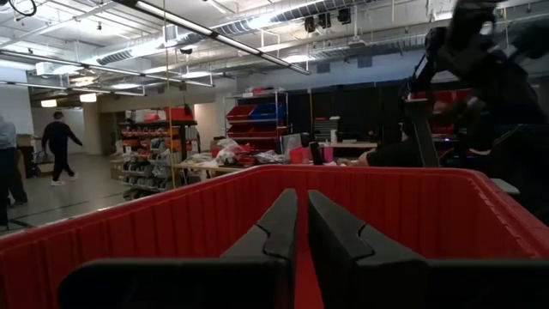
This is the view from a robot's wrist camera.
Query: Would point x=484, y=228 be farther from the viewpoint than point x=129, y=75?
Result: no
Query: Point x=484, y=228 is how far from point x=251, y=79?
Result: 19.3 feet
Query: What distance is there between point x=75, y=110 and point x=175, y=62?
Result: 8.0 feet
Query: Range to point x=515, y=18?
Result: 13.1 feet
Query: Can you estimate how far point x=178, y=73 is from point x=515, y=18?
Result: 19.0 feet
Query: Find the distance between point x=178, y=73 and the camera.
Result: 18.9 feet
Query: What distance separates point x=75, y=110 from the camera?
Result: 19.4 feet
